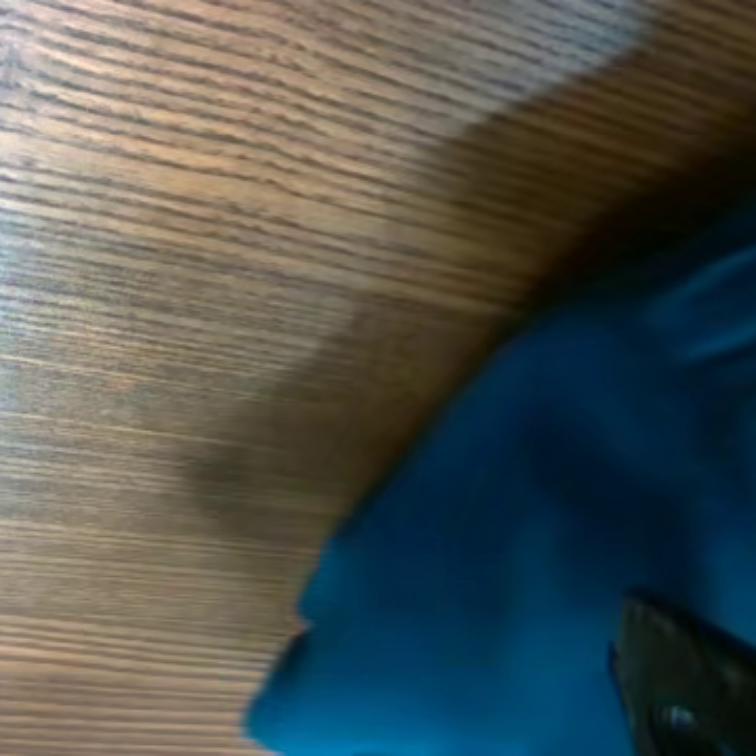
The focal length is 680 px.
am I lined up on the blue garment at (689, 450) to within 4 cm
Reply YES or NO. NO.
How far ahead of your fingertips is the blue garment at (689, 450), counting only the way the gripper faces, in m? About 0.053 m.
